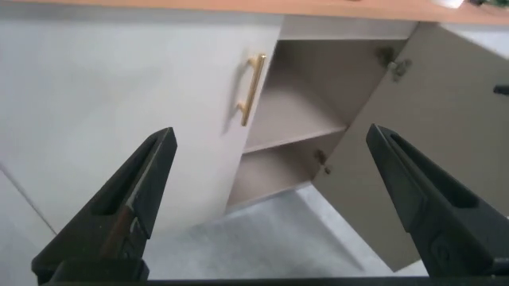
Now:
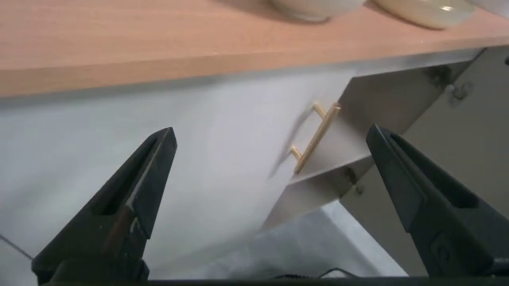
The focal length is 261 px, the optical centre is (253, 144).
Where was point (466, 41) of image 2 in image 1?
[381, 12]
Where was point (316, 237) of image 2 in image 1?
[290, 218]
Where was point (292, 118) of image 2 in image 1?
[228, 68]
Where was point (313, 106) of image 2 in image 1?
[248, 60]
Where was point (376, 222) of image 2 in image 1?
[343, 201]
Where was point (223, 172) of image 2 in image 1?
[174, 116]
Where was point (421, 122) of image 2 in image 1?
[373, 99]
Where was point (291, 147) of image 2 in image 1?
[237, 101]
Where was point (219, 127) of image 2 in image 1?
[160, 63]
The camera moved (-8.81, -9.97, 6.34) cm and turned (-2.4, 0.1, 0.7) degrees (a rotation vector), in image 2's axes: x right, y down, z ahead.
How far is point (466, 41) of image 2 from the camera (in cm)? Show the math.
In image 1: (381, 12)
Lens distortion: small
Corrected for the turn = (381, 12) rotated by (2.4, -0.1, -0.7) degrees = (382, -4)
Shift in x = 382 − 466 = -84 px
Pixels from centre = 382 − 253 = 129 px
Depth = (focal length × move right − pixels from centre × move ahead) ÷ shift = (261 × (-8.81) − 129 × 6.34) ÷ (-84) = (-2299.41 − 817.86) ÷ (-84) = -3117.27 ÷ (-84) = 37.1 cm
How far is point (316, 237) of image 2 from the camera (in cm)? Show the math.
In image 1: (290, 218)
Lens distortion: small
Corrected for the turn = (290, 218) rotated by (2.4, -0.1, -0.7) degrees = (290, 206)
Shift in y = 206 − 237 = -31 px
Pixels from centre = 206 − 144 = 62 px
Depth = (focal length × move down − pixels from centre × move ahead) ÷ shift = (261 × (-9.97) − 62 × 6.34) ÷ (-31) = (-2602.17 − 393.08) ÷ (-31) = -2995.25 ÷ (-31) = 96.6 cm
